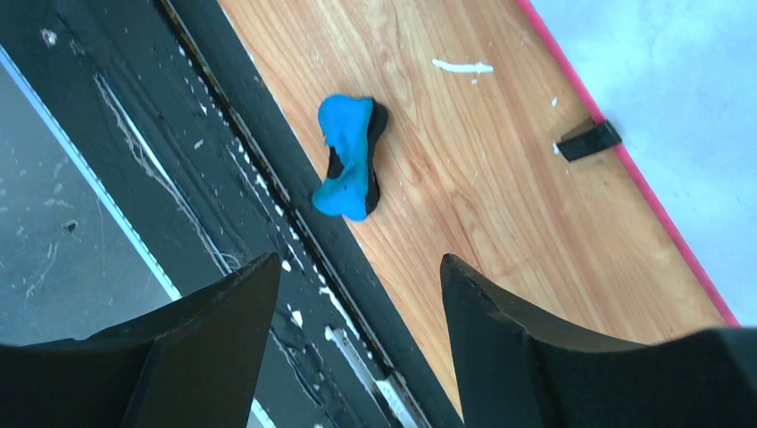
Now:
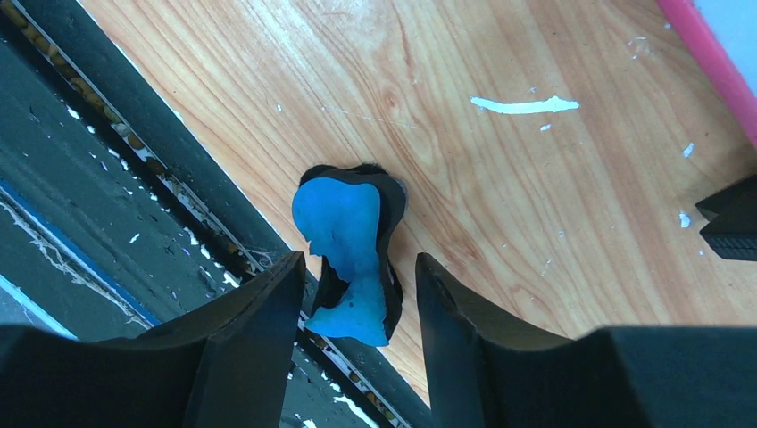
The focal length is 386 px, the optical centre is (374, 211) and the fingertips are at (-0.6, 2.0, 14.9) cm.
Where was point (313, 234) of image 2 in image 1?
[329, 131]
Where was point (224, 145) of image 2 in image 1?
[277, 79]
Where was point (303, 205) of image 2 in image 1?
[325, 109]
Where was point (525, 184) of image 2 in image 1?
[461, 117]
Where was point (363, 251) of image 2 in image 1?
[357, 143]
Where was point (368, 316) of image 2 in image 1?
[355, 194]
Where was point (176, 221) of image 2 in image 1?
[231, 132]
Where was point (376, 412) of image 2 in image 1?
[350, 310]
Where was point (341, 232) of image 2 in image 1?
[346, 132]
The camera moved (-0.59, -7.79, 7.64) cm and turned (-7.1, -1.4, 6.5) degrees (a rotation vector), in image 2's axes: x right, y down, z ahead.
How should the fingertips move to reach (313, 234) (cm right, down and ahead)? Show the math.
Match in image 1: (329, 131)
Lens distortion: small
With the camera's turn undone = (329, 131) rotated by (7.1, 1.4, -6.5) degrees = (325, 85)
Shift in y = 85 - 234 = -149 px
Pixels from centre = 85 - 211 = -126 px
Depth = (focal length × move down - pixels from centre × move ahead) / shift = (386 × (-7.79) - (-126) × 7.64) / (-149) = (-3006.94 - (-962.64)) / (-149) = -2044.3 / (-149) = 13.7 cm
Right of the camera = (x - centre x) × depth / focal length = (313 - 374) × 13.7 / 386 = -2.2 cm
Down from the camera = (y - centre y) × depth / focal length = (234 - 211) × 13.7 / 386 = 0.8 cm
Offset = (right, down, depth) - fingertips = (-2.2, 0.8, 13.7) - (-0.6, 2.0, 14.9) = (-1.6, -1.2, -1.2) cm
Between the fingers? maybe
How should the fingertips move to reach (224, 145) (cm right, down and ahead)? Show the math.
Match in image 1: (277, 79)
Lens distortion: small
With the camera's turn undone = (277, 79) rotated by (7.1, 1.4, -6.5) degrees = (265, 36)
Shift in y = 36 - 145 = -109 px
Pixels from centre = 36 - 211 = -175 px
Depth = (focal length × move down - pixels from centre × move ahead) / shift = (386 × (-7.79) - (-175) × 7.64) / (-109) = (-3006.94 - (-1337)) / (-109) = -1669.94 / (-109) = 15.3 cm
Right of the camera = (x - centre x) × depth / focal length = (224 - 374) × 15.3 / 386 = -5.9 cm
Down from the camera = (y - centre y) × depth / focal length = (145 - 211) × 15.3 / 386 = -2.6 cm
Offset = (right, down, depth) - fingertips = (-5.9, -2.6, 15.3) - (-0.6, 2.0, 14.9) = (-5.3, -4.6, 0.4) cm
Between the fingers? no
